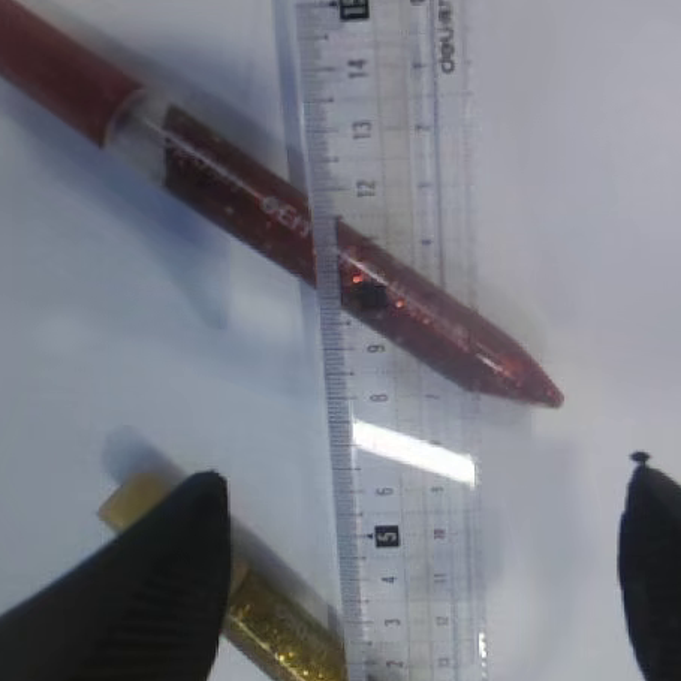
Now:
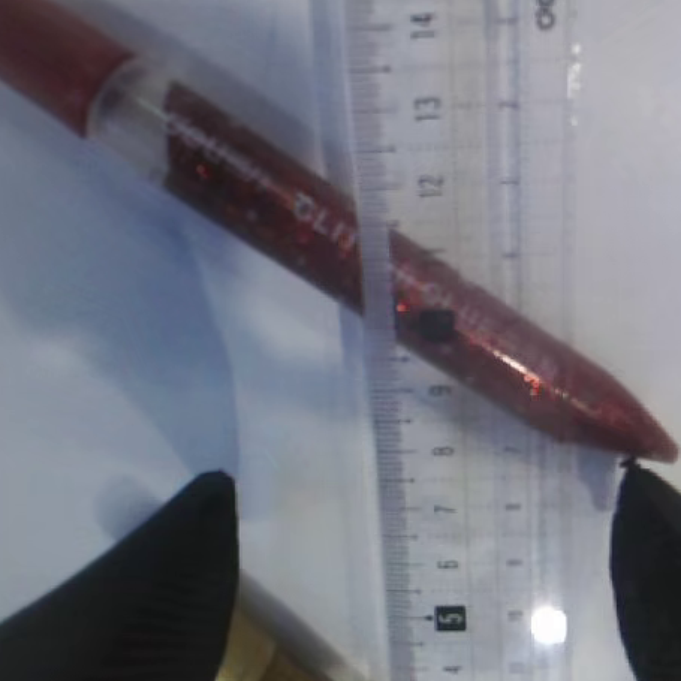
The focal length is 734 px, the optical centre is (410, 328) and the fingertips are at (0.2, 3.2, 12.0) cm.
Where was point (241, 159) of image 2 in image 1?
[222, 166]
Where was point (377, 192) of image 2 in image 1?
[326, 192]
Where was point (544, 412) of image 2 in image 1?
[458, 367]
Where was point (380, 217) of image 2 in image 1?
[328, 212]
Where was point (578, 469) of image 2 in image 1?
[485, 412]
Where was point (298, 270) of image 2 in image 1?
[265, 253]
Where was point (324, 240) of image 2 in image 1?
[285, 229]
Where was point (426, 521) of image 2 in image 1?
[366, 455]
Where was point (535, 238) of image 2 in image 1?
[446, 228]
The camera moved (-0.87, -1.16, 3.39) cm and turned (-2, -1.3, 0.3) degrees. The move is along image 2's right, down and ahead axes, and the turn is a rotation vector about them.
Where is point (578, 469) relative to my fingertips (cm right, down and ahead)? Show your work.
Match in image 1: (485, 412)
Lens distortion: small
With the camera's turn undone = (485, 412) rotated by (2, 1.3, -0.3) degrees = (502, 386)
Disparity in y = 386 - 469 = -83 px
Pixels from centre = 386 - 328 = 58 px
Depth = (focal length * move down - pixels from centre * move ahead) / disparity = (734 * (-1.16) - 58 * 3.39) / (-83) = (-851.44 - 196.62) / (-83) = -1048.06 / (-83) = 12.6 cm
Right of the camera = (x - centre x) * depth / focal length = (578 - 410) * 12.6 / 734 = 2.9 cm
Down from the camera = (y - centre y) * depth / focal length = (469 - 328) * 12.6 / 734 = 2.4 cm
From the fingertips = (right, down, depth) - fingertips = (2.9, 2.4, 12.6) - (0.2, 3.2, 12.0) = (2.7, -0.8, 0.6) cm
Between the fingers? maybe
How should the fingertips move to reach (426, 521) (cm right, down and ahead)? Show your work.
Match in image 1: (366, 455)
Lens distortion: small
With the camera's turn undone = (366, 455) rotated by (2, 1.3, -0.3) degrees = (383, 429)
Disparity in y = 429 - 521 = -92 px
Pixels from centre = 429 - 328 = 101 px
Depth = (focal length * move down - pixels from centre * move ahead) / disparity = (734 * (-1.16) - 101 * 3.39) / (-92) = (-851.44 - 342.39) / (-92) = -1193.83 / (-92) = 13.0 cm
Right of the camera = (x - centre x) * depth / focal length = (426 - 410) * 13.0 / 734 = 0.3 cm
Down from the camera = (y - centre y) * depth / focal length = (521 - 328) * 13.0 / 734 = 3.4 cm
From the fingertips = (right, down, depth) - fingertips = (0.3, 3.4, 13.0) - (0.2, 3.2, 12.0) = (0.1, 0.2, 1.0) cm
Between the fingers? maybe
